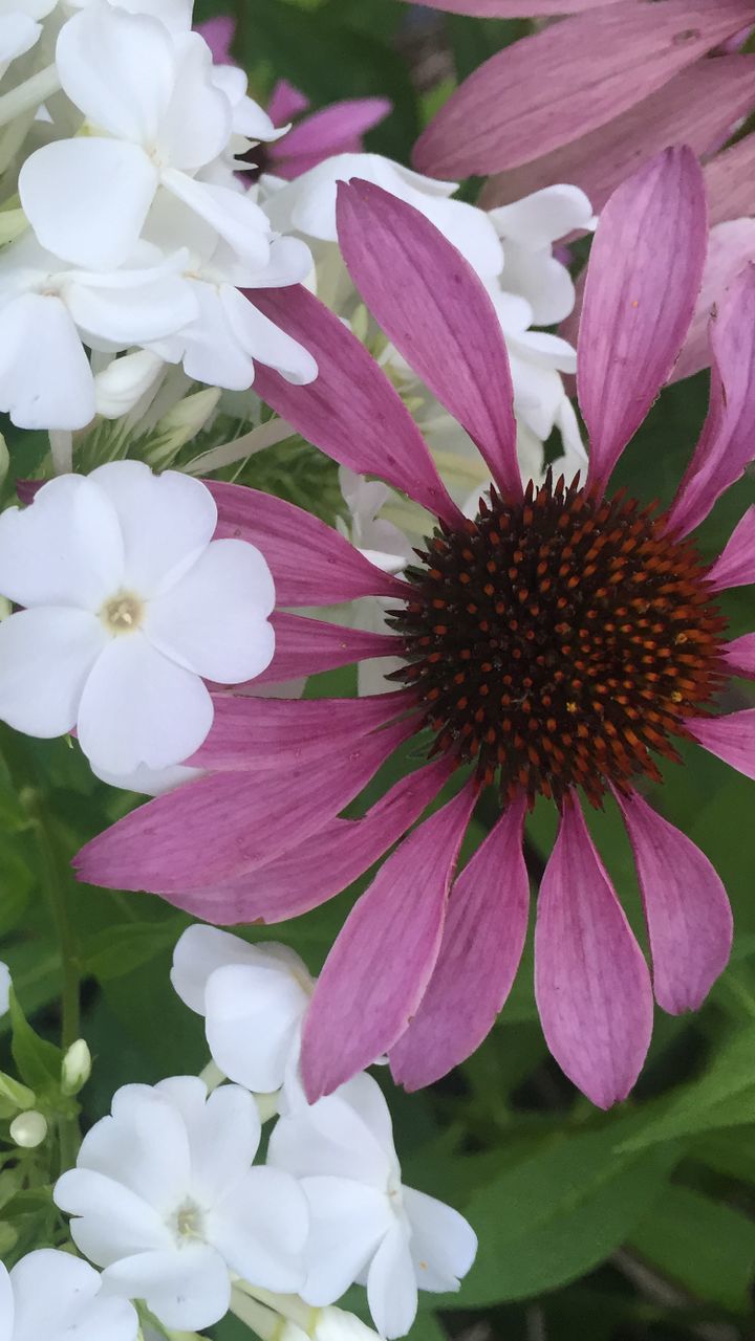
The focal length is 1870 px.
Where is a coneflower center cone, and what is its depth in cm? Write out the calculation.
Pixel: (560, 641)
Endpoints: (396, 631), (721, 641)
Apparent size = sqrt((721 - 396)**2 + (641 - 631)**2) = 325 px
True size ~ 3.5 cm
Depth = focal length * true size / apparent size = 1870 * 3.5 / 325 = 20.1 cm
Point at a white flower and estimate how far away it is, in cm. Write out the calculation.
Pixel: (182, 1202)
Endpoints: (113, 1100), (277, 1291)
Apparent size = sqrt((277 - 113)**2 + (1291 - 1100)**2) = 252 px
True size ~ 2.2 cm
Depth = focal length * true size / apparent size = 1870 * 2.2 / 252 = 16.3 cm
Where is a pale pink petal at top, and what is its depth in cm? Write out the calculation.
Pixel: (639, 301)
Endpoints: (592, 483), (673, 151)
Apparent size = sqrt((673 - 592)**2 + (483 - 151)**2) = 342 px
True size ~ 3.5 cm
Depth = focal length * true size / apparent size = 1870 * 3.5 / 342 = 19.1 cm
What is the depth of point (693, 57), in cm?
21.4
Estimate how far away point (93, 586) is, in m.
0.15
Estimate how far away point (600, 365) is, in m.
0.20
